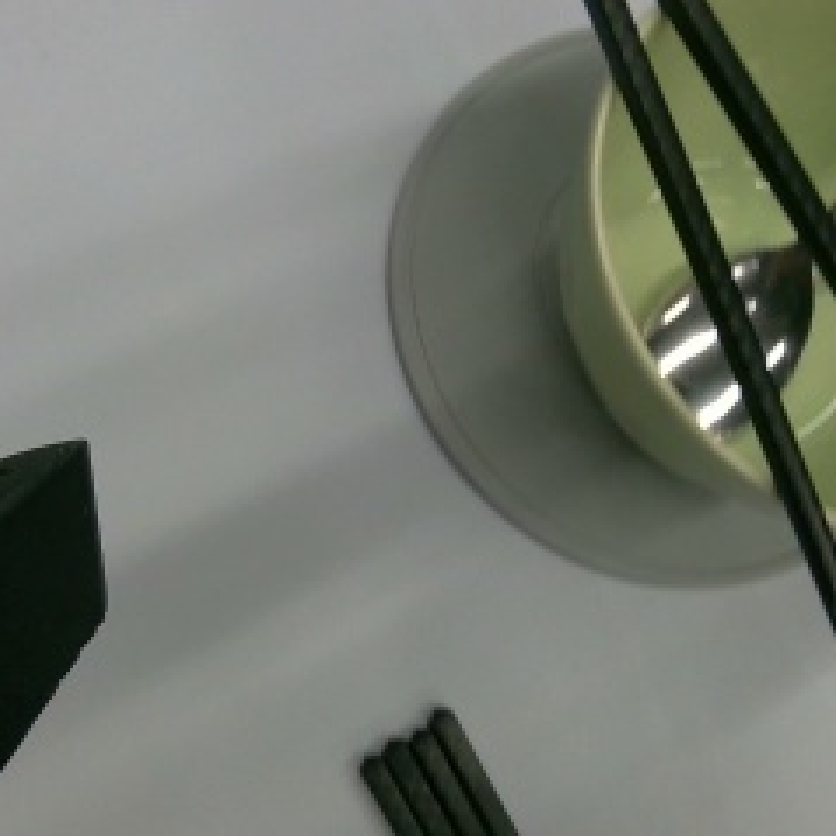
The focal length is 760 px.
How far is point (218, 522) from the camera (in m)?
0.182
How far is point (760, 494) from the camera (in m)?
0.137
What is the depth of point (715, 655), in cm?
19.5
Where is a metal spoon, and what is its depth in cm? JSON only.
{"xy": [771, 271], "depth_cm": 17.7}
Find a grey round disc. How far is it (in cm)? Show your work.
Pixel: (533, 442)
Opposite edges: (456, 99), (649, 580)
Apparent span = sqrt((649 - 456)^2 + (580 - 99)^2) = 518 px
Physical span ≈ 13.8 cm
Depth = focal length * physical span / apparent span = 760 * 13.8 / 518 = 20.2 cm
